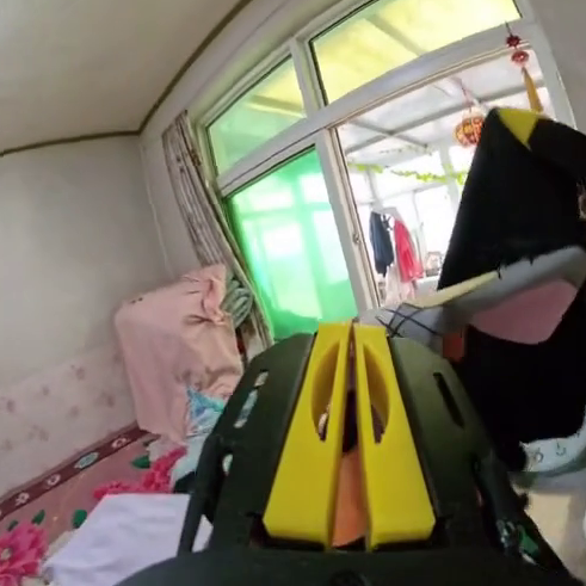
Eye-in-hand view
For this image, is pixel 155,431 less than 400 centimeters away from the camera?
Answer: yep
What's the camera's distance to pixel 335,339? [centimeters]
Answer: That's 11.2 centimeters.
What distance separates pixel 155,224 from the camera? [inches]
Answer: Looks like 101.9 inches.
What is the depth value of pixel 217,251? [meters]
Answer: 2.118 meters or so.
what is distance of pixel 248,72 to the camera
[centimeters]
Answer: The camera is 178.7 centimeters from pixel 248,72.
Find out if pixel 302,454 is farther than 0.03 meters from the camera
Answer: yep
